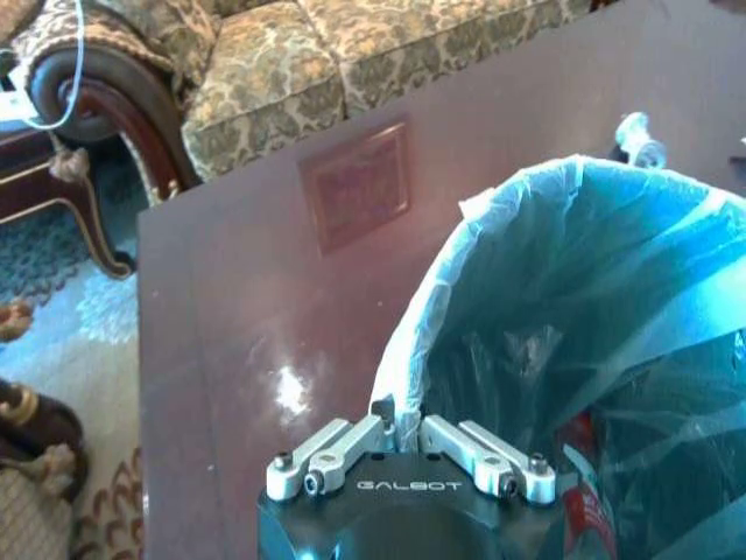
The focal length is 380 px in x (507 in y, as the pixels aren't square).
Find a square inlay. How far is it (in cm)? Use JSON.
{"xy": [356, 186], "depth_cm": 81.1}
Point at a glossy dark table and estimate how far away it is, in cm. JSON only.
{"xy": [232, 316], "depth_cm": 64.7}
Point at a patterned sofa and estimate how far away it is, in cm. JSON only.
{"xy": [303, 71], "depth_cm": 121.9}
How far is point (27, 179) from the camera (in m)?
1.139
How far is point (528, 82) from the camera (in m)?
0.961
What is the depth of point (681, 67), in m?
0.916
